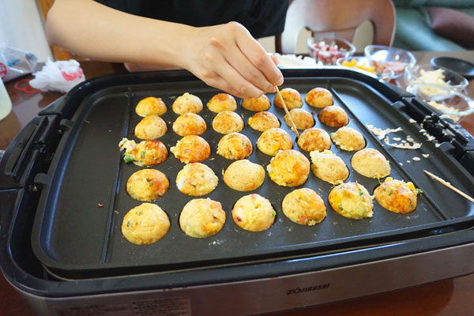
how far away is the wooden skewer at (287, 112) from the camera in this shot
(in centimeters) 48.1cm
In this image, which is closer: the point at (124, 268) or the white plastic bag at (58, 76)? The point at (124, 268)
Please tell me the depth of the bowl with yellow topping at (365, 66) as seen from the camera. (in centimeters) 67.6cm
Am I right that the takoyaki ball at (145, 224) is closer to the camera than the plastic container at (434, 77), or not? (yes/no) Yes
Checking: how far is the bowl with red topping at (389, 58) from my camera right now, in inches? 29.3in
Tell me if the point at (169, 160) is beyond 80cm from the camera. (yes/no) No
